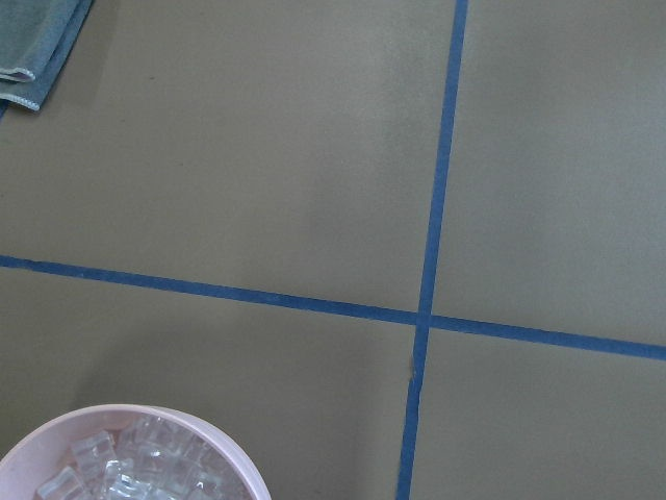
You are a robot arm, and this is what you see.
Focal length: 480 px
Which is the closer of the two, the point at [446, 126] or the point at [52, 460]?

The point at [52, 460].

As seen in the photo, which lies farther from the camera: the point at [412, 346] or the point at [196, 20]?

The point at [196, 20].

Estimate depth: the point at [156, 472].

~328mm.

